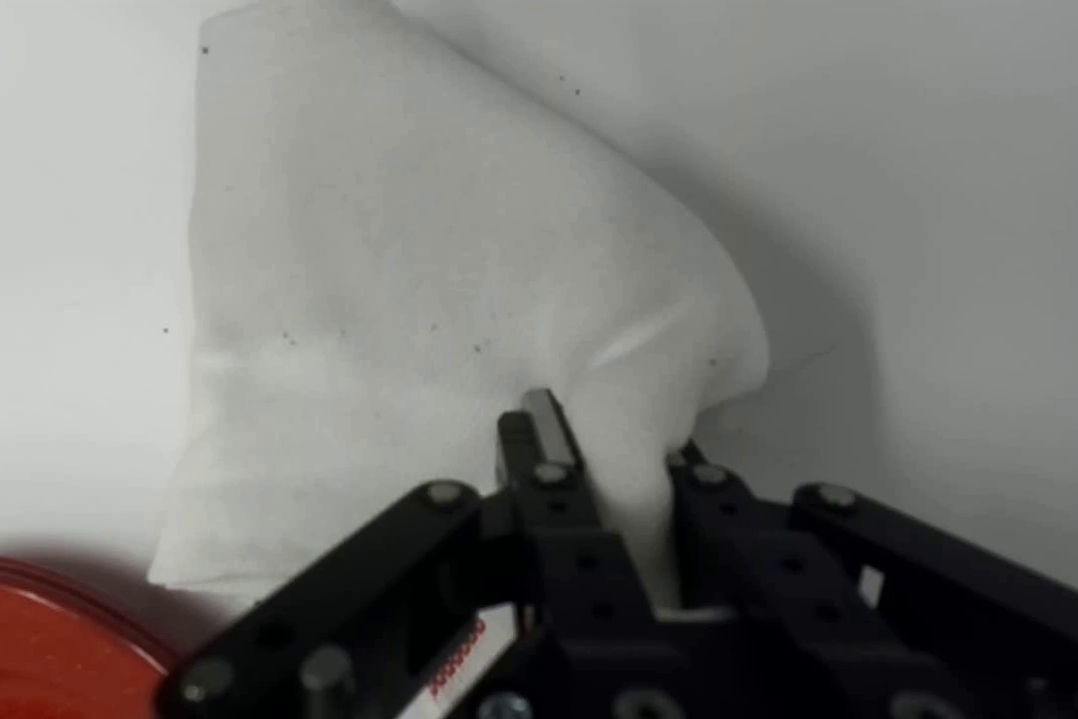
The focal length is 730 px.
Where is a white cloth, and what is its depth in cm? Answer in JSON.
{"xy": [444, 258], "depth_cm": 19.0}
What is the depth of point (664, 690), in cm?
7.3
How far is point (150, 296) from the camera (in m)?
0.226
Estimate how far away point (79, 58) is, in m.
0.223
